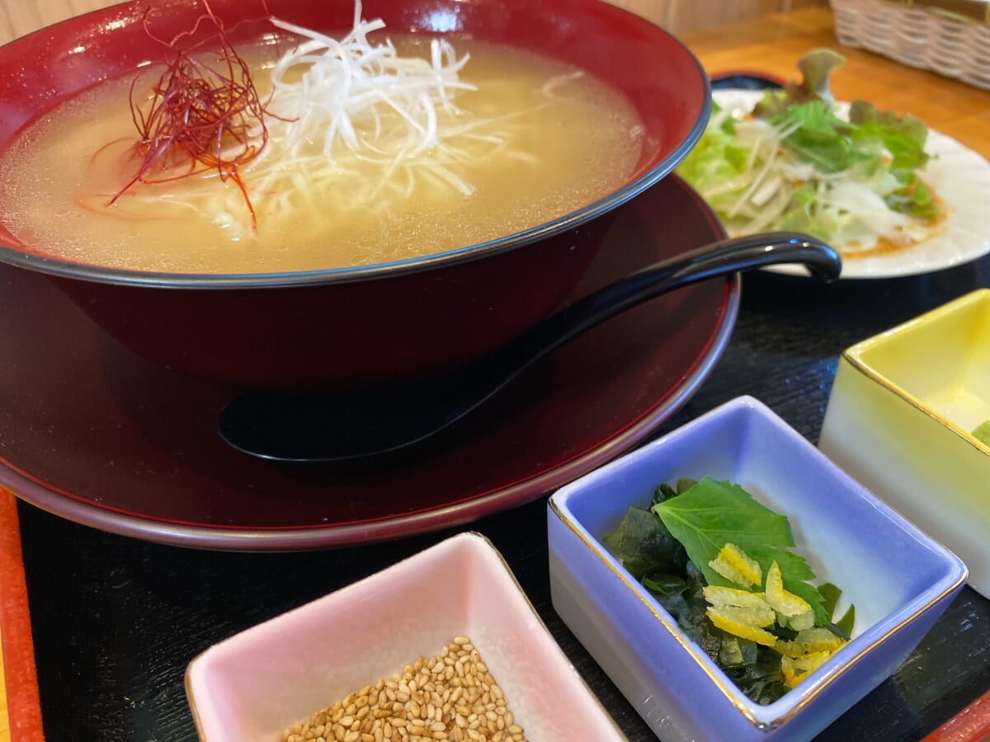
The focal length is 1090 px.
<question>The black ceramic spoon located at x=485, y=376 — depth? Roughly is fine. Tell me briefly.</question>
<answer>Somewhere near 28 centimetres.</answer>
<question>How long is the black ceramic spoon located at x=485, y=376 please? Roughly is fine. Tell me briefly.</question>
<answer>close to 16 centimetres</answer>
